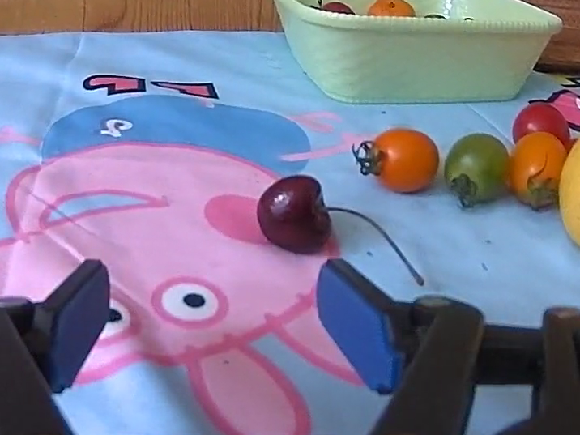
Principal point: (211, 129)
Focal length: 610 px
Identify the dark cherry and give its position relative to the camera as x, y, z in centimeters, using the axes x right, y down, z forward.
Answer:
[2.5, 2.9, 21.2]
